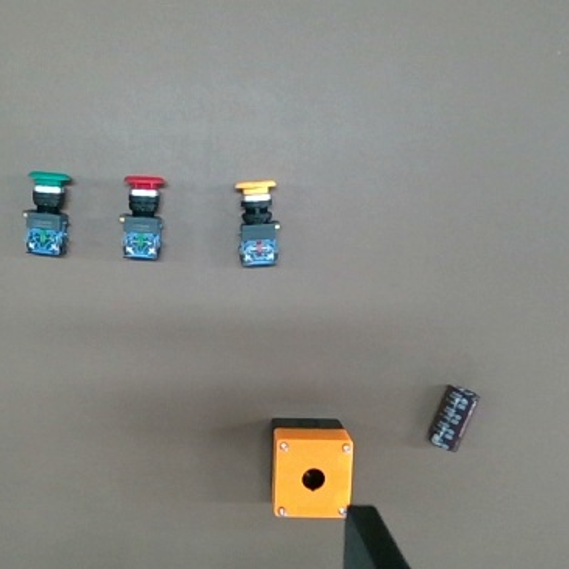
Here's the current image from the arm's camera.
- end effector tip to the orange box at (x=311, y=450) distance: 16.7 inches
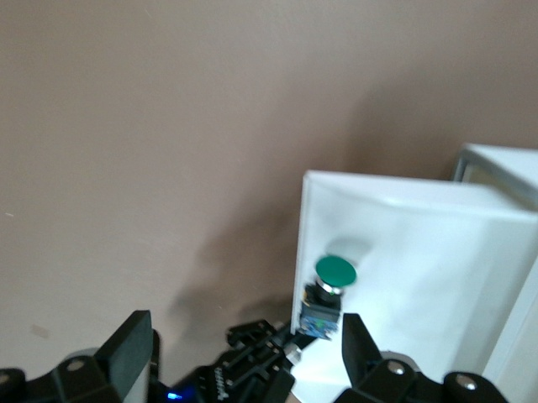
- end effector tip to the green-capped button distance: 5.6 inches
